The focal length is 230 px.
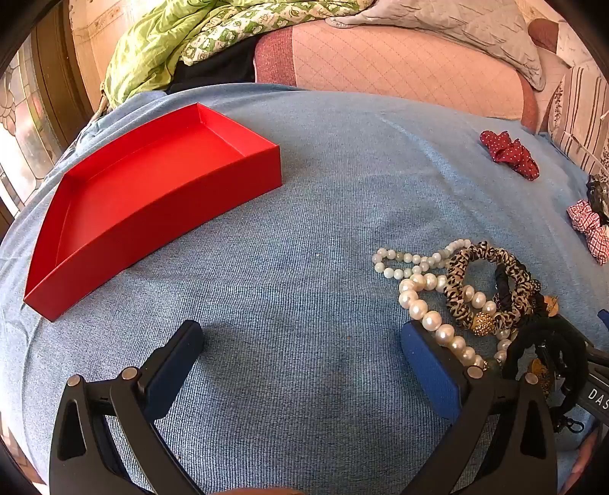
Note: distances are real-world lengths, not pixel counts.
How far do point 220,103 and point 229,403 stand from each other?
428mm

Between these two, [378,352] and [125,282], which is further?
[125,282]

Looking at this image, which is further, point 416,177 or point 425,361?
point 416,177

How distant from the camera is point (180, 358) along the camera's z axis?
0.256 feet

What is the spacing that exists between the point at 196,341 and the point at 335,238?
0.320ft

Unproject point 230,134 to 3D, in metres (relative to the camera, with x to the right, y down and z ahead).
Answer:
(-0.075, -0.126, 0.214)

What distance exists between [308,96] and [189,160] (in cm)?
26.2

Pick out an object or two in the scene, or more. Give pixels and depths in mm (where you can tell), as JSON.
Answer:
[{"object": "empty red box", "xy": [152, 190], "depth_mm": 185}, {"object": "leopard-print scrunchie", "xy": [471, 289], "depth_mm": 106}, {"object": "pearl necklace", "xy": [429, 315]}]

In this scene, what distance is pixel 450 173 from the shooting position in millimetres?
189

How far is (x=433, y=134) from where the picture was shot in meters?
0.25

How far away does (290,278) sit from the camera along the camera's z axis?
0.413ft

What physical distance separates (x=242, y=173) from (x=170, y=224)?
60 mm

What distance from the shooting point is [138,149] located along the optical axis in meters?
0.25

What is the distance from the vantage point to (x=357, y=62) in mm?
366

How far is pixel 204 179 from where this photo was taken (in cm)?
13.4

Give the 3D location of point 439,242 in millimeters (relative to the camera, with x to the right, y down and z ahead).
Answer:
(91, -8, 137)

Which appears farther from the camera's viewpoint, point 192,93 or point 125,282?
point 192,93

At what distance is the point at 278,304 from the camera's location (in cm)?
11.6
